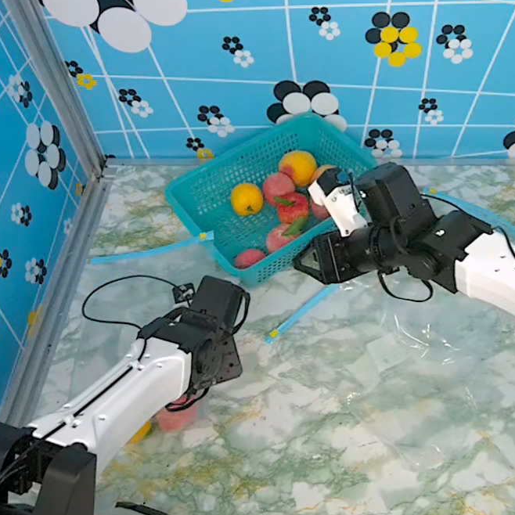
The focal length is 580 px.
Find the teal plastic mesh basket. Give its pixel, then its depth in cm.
(205, 195), 110.4 cm
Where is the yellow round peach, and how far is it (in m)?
(247, 198), 1.102 m
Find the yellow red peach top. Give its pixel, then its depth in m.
(297, 165), 1.142 m
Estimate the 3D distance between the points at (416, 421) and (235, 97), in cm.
69.1
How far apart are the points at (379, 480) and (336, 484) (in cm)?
6.1
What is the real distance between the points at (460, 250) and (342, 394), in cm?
40.6
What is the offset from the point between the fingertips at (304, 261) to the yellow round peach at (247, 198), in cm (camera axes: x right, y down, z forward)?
-12.3, -9.8, 27.1
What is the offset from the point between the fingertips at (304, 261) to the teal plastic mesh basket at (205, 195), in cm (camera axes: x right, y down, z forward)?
-20.4, -10.4, 27.3
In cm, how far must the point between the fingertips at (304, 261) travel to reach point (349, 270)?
10.3
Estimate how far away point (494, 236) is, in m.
0.615
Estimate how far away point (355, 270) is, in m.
0.752
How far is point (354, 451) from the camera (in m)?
0.859
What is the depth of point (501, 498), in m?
0.814
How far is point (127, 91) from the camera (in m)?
1.138
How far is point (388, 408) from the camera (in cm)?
89.5
